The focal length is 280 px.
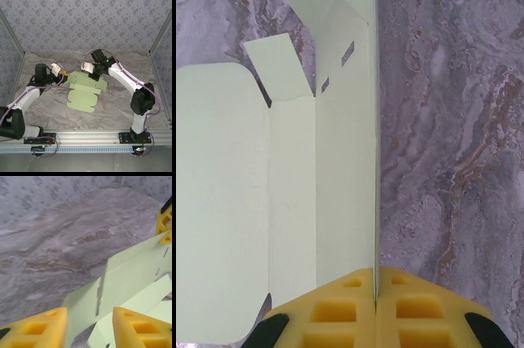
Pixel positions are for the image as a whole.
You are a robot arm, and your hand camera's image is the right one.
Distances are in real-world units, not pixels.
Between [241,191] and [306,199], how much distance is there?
0.156 ft

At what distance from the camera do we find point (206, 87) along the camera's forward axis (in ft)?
0.75

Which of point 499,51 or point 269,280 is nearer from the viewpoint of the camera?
point 269,280

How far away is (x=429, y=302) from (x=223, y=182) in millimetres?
183

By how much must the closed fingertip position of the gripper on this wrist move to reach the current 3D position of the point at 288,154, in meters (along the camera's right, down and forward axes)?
(-0.052, -0.049, 0.113)

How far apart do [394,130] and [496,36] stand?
0.511 feet

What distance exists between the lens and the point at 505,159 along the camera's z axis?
28.1cm

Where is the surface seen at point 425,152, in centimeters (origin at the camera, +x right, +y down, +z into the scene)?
(7.4, -2.2, 27.2)

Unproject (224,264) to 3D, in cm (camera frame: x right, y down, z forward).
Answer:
(-9.5, 6.9, 22.2)

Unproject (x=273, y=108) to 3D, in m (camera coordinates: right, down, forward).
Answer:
(-0.055, -0.048, 0.211)

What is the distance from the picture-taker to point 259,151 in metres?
0.21

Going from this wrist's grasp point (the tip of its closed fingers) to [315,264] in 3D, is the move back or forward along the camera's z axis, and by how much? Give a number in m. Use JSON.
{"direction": "forward", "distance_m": 0.107}

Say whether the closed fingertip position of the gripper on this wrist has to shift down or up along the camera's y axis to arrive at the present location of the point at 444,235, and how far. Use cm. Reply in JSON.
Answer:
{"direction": "down", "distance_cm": 2.5}

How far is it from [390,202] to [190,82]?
19.8 cm

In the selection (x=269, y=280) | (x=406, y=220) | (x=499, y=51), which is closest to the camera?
(x=269, y=280)

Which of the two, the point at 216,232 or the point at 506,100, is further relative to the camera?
the point at 506,100

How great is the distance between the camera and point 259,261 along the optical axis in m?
0.21

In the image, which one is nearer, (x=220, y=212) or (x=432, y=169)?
(x=220, y=212)

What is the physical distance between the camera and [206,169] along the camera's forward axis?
217mm

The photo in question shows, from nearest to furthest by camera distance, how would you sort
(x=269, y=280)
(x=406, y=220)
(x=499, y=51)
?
(x=269, y=280), (x=406, y=220), (x=499, y=51)

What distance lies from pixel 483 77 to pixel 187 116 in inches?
10.91

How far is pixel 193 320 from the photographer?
225 millimetres

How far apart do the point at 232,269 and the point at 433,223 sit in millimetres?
178

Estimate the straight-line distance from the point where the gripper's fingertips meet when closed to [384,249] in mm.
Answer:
174

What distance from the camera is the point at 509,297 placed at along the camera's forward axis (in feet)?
0.89

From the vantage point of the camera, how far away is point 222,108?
8.47 inches

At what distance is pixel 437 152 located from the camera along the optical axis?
0.27 meters
